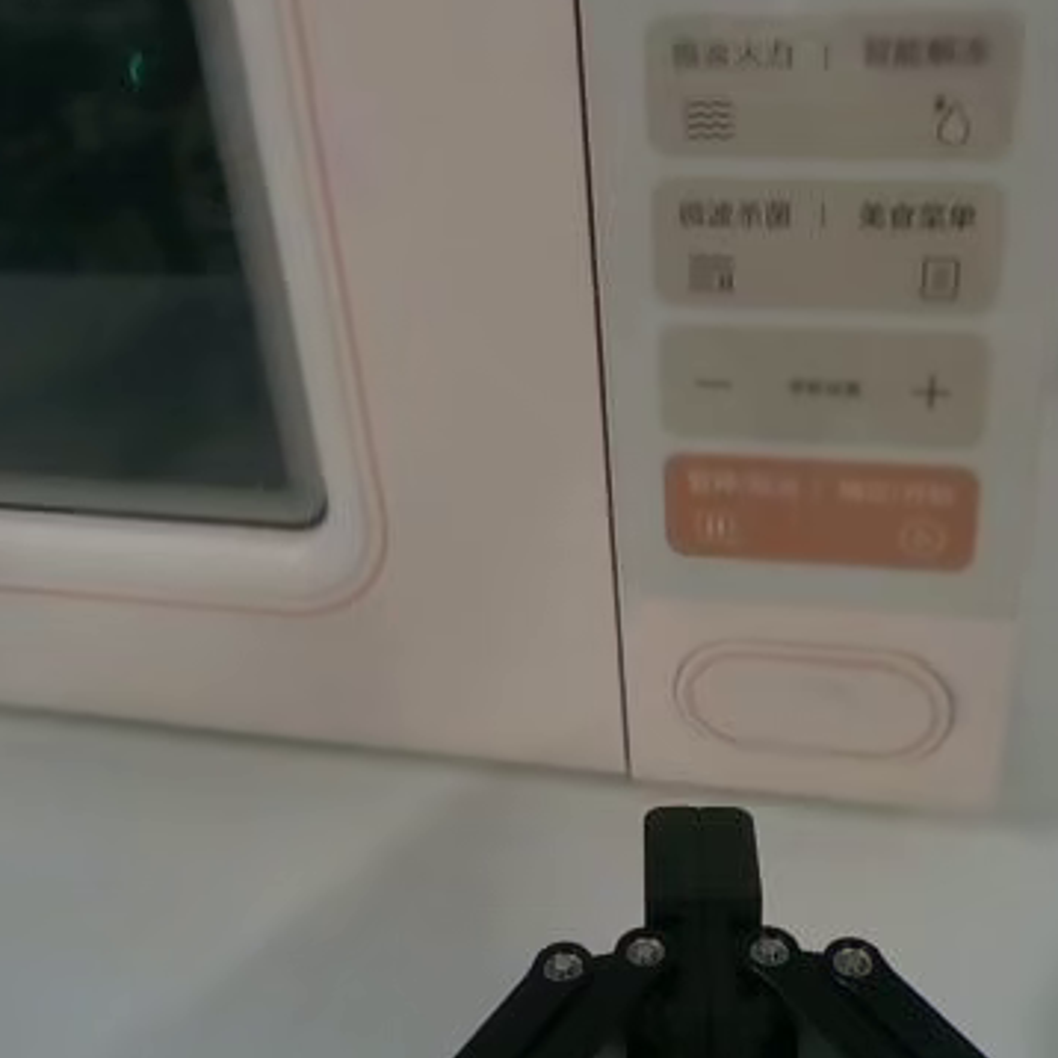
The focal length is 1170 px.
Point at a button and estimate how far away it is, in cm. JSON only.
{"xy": [823, 698], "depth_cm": 24.2}
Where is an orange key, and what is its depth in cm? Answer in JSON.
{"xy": [823, 512], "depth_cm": 22.0}
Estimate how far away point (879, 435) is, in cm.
21.0
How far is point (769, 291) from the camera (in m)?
0.201
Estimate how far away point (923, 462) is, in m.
0.211
